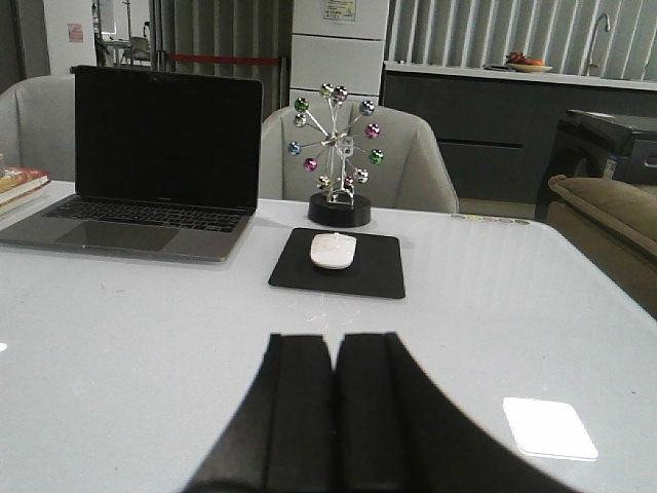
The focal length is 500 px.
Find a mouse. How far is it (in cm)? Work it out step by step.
Location: (333, 251)
Edge pixels: (310, 251), (354, 251)
Size in pixels = 354 - 310 = 44 px
Physical size ~ 5.6 cm
Depth = focal length * physical size / size in pixels = 500 * 5.6 / 44 = 63.6 cm
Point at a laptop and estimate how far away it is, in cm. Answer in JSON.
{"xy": [155, 163], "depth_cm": 81.5}
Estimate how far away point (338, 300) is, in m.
0.566
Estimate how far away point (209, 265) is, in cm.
62.9
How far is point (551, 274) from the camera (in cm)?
67.9
